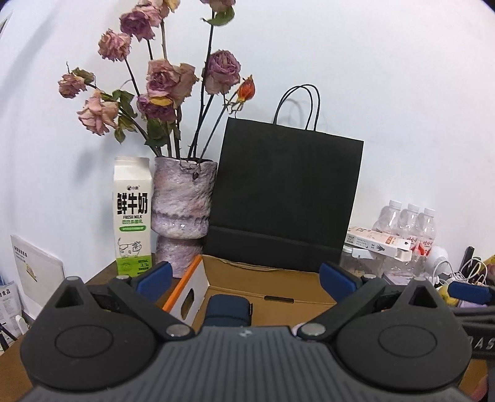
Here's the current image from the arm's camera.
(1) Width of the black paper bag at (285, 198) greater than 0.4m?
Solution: No.
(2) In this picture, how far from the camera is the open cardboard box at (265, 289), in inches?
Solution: Roughly 17in.
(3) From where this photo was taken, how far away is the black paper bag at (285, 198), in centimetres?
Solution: Estimated at 40cm.
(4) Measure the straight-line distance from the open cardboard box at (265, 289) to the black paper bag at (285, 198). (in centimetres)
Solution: Roughly 18cm in a straight line.
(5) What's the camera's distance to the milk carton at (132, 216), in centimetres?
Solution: 38cm.
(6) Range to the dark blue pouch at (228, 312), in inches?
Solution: It's 13in away.
